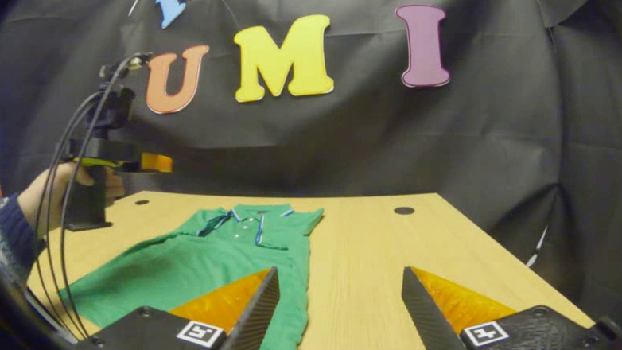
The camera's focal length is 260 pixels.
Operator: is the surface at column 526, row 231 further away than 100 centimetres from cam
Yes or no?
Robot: No.
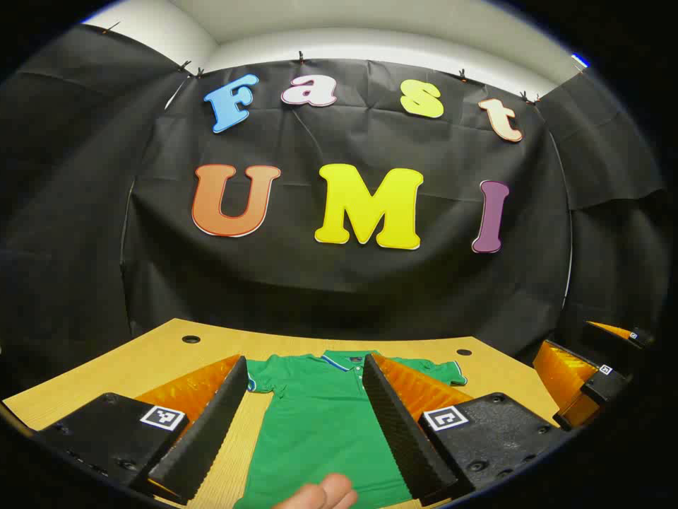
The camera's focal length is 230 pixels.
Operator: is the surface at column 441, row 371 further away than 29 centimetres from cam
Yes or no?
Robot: Yes.
